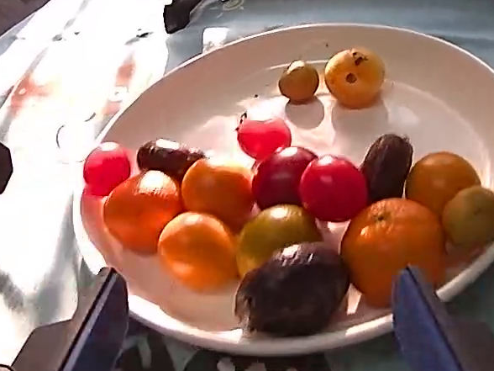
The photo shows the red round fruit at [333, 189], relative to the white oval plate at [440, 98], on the left.
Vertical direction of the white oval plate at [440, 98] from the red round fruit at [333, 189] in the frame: up
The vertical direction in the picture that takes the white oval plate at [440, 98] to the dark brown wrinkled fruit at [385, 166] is down.
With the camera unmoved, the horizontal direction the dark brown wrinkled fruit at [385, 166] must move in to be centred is left.
